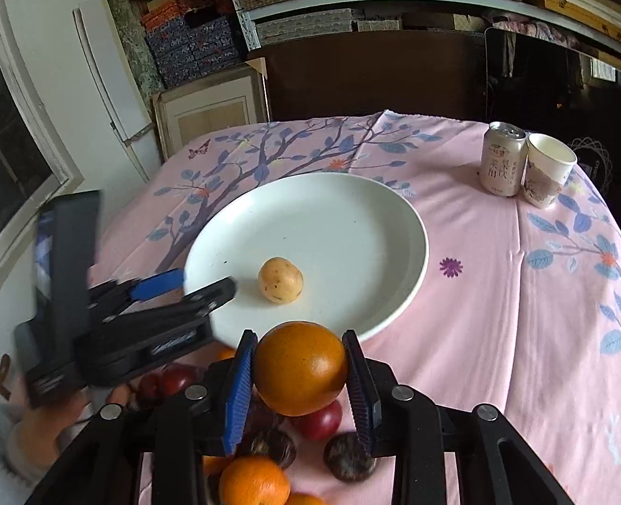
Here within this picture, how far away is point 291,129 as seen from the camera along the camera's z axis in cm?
56.3

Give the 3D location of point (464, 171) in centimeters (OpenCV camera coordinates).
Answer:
(23.2, -12.3, 38.1)

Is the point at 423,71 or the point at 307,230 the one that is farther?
the point at 423,71

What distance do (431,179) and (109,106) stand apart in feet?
4.76

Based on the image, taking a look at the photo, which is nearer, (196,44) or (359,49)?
(359,49)

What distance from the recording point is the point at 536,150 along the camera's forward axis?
263 millimetres

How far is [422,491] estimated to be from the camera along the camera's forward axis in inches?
1.54

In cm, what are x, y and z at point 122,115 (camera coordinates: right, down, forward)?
(-93.0, -70.0, 111.0)

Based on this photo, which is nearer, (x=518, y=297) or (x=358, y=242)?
(x=518, y=297)

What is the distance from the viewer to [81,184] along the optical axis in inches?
39.79

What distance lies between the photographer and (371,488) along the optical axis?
0.517ft

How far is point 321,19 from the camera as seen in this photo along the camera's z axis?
0.87 m

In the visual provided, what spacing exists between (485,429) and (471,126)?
1.862 ft

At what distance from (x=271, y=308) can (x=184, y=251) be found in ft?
0.58

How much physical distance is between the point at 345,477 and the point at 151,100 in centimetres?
169.6

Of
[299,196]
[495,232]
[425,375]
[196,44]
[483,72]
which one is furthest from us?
[196,44]

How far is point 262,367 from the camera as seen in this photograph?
9.8 cm

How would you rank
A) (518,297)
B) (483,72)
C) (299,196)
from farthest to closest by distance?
(483,72) > (299,196) > (518,297)

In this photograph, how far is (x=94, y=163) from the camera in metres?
1.04

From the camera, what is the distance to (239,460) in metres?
0.15

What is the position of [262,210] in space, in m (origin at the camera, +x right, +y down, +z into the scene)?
(-0.063, -0.056, 0.376)

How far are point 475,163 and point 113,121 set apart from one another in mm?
1489

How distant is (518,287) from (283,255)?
0.26 metres
